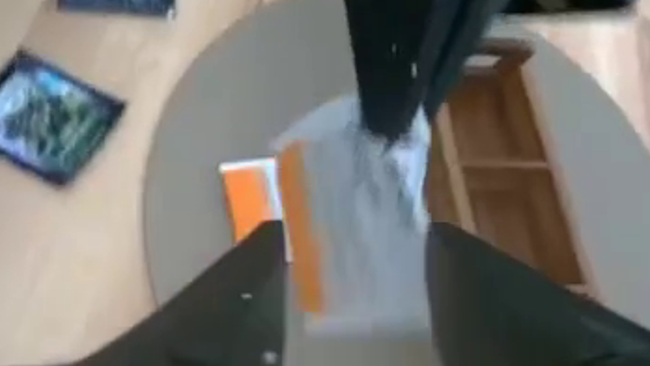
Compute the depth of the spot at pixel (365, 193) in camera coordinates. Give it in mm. It's about 162 mm away.
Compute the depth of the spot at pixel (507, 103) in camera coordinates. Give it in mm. It's about 414 mm away.
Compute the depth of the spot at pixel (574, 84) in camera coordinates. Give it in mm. It's about 482 mm away.
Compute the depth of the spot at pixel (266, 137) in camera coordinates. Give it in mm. It's about 386 mm away.
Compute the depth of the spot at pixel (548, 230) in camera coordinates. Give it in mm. It's about 385 mm away.
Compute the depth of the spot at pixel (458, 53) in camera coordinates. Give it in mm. It's about 160 mm away.
